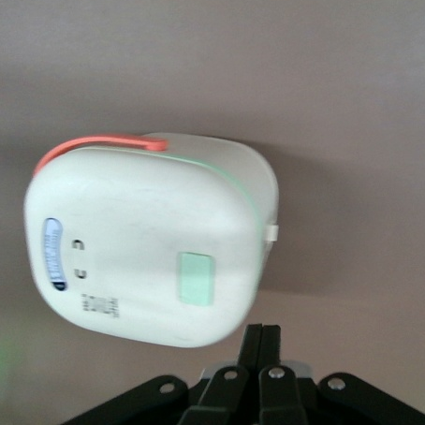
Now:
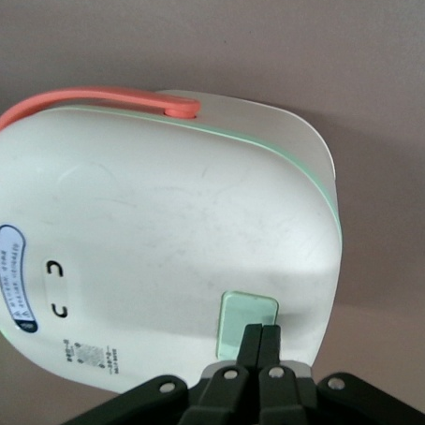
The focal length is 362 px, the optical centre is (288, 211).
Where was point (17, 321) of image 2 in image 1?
[53, 283]
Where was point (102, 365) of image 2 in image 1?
[108, 311]
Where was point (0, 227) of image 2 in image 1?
[46, 220]
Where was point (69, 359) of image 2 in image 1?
[86, 309]
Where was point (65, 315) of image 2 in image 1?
[83, 276]
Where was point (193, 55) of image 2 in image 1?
[173, 107]
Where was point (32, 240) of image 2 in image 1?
[65, 226]
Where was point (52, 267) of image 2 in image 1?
[77, 244]
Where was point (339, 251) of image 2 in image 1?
[251, 227]
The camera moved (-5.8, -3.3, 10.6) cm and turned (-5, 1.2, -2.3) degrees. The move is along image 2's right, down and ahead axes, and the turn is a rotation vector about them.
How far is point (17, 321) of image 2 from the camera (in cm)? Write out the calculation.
Match in image 1: (53, 283)
Lens distortion: too large to triangulate
Depth ≈ 18.5 cm
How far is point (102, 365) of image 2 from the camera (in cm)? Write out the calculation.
Match in image 1: (108, 311)
Lens distortion: small
Without the rotation = (108, 311) rotated by (5, -1.2, 2.3) degrees = (99, 271)
Disparity in y = 271 − 365 = -94 px
Pixels from centre = 271 − 211 = 60 px
Depth = (focal length × move down − pixels from centre × move ahead) / disparity = (362 × (-3.3) − 60 × 10.6) / (-94) = (-1194.6 − 636) / (-94) = -1830.6 / (-94) = 19.5 cm
